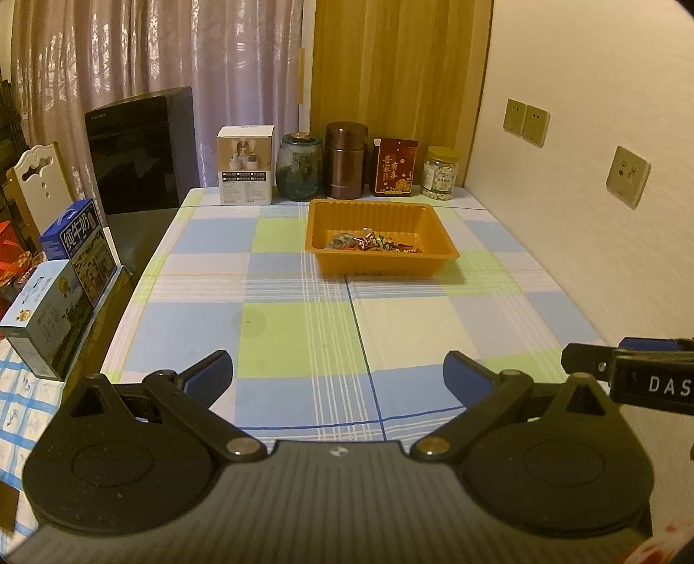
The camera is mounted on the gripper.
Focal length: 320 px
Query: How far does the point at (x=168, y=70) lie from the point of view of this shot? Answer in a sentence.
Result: Looking through the camera, the point at (x=168, y=70) is about 126.2 cm away.
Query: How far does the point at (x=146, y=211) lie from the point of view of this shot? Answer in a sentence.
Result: Looking through the camera, the point at (x=146, y=211) is about 93.7 cm away.
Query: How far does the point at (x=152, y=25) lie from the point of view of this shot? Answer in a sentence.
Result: Looking through the camera, the point at (x=152, y=25) is about 105.8 cm away.
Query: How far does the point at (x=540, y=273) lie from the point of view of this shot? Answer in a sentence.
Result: Looking through the camera, the point at (x=540, y=273) is about 62.7 cm away.
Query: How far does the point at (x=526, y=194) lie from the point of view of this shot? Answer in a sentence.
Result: Looking through the camera, the point at (x=526, y=194) is about 69.0 cm away.
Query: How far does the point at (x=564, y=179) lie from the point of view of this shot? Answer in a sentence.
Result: Looking through the camera, the point at (x=564, y=179) is about 55.5 cm away.
